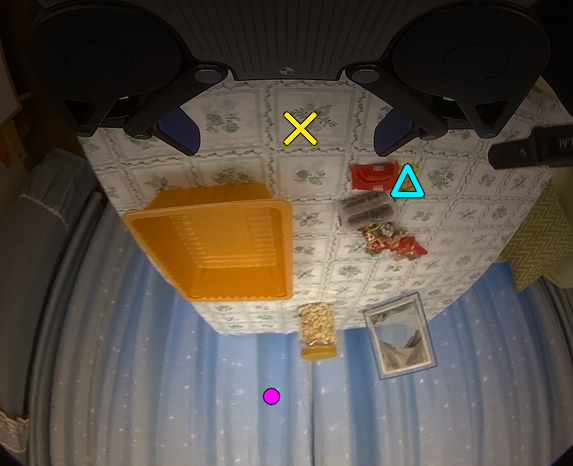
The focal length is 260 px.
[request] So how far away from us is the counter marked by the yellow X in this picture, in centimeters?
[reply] 29.2 cm
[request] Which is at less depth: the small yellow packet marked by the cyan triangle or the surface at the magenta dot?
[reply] the small yellow packet marked by the cyan triangle
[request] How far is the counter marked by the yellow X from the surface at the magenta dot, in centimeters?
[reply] 90.0 cm
